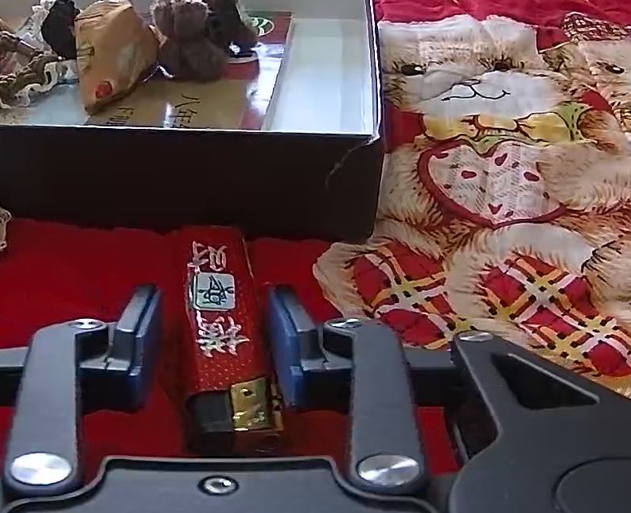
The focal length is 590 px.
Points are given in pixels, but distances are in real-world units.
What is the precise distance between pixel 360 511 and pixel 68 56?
287 mm

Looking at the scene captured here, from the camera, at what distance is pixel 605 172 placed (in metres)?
0.235

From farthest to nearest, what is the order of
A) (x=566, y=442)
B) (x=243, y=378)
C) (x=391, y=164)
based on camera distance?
(x=391, y=164)
(x=243, y=378)
(x=566, y=442)

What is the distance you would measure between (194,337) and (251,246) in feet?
0.233

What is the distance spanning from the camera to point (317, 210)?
19.6 cm

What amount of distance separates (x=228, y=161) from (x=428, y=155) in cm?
9.8

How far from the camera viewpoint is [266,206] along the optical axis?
0.642 ft

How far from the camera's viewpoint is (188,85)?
279 millimetres

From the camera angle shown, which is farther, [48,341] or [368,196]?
[368,196]

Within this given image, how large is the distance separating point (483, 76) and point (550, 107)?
0.146 ft

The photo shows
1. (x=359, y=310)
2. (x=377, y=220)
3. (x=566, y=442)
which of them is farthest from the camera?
(x=377, y=220)

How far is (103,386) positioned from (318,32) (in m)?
0.287

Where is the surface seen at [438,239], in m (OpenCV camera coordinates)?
(0.044, -0.005, 0.211)

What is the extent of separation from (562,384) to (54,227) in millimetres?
186

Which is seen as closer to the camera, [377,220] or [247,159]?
[247,159]

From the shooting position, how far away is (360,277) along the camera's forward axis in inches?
7.53

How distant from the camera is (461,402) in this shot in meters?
0.087

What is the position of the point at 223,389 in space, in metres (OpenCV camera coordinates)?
(-0.019, 0.029, 0.124)

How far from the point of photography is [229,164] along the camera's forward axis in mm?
185

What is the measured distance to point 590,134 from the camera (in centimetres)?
26.0

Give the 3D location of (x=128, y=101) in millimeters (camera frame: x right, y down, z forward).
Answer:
(-90, -74, 268)

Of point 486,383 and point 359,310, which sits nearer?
point 486,383

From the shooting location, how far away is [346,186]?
0.189m
